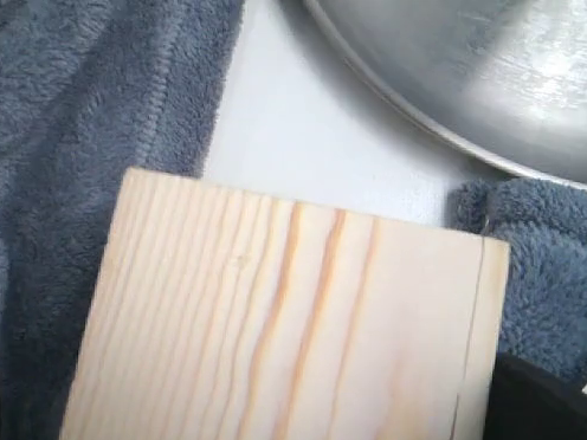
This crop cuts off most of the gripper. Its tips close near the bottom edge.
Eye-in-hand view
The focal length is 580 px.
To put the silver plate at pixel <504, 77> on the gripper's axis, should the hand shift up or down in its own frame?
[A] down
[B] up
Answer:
B
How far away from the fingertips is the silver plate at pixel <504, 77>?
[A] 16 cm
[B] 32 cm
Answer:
A
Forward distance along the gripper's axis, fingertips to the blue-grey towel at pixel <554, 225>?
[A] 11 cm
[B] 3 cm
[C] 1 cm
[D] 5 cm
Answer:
D
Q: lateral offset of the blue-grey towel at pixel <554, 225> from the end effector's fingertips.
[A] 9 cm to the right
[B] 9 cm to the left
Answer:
A
